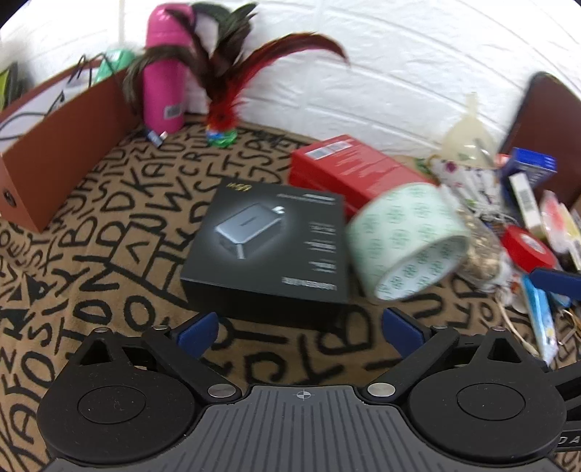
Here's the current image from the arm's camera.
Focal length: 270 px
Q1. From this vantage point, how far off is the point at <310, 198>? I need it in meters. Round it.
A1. Approximately 0.21 m.

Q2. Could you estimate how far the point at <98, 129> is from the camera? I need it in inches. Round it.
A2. The depth is 9 in.

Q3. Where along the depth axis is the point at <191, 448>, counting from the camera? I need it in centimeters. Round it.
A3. Roughly 4 cm.

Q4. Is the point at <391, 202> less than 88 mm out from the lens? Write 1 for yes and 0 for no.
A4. 0

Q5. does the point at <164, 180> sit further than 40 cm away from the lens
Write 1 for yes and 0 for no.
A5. 0

